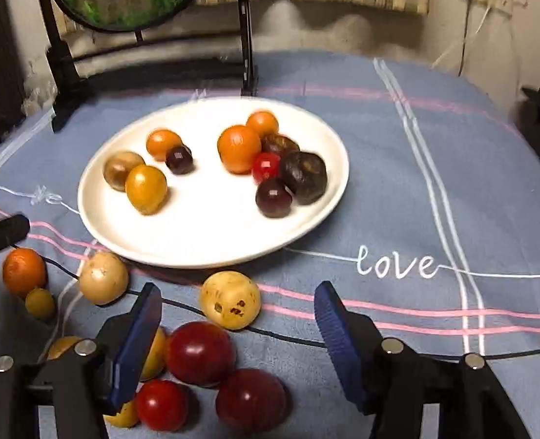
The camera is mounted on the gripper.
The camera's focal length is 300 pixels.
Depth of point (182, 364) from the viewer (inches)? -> 5.7
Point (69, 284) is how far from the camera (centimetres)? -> 20.6
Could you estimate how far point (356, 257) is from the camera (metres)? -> 0.225
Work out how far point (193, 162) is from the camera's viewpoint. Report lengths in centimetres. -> 30.8
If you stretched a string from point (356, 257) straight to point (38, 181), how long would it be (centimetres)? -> 38.3
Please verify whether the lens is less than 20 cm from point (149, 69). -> Nope
